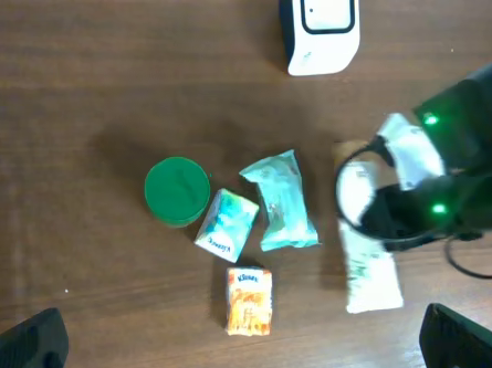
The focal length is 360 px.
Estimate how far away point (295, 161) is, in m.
0.45
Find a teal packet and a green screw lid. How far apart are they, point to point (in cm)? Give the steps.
Teal packet: at (273, 172), depth ≈ 42.5 cm
Green screw lid: at (177, 187), depth ≈ 36.1 cm
Offset in the image plane ≈ 10.3 cm
Depth offset = 42.5 − 36.1 = 6.4 cm
Distance = √(offset in the image plane² + depth offset²) = √(10.3² + 6.4²) = 12.1 cm
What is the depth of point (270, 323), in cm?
44.2
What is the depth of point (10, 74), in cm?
42.6
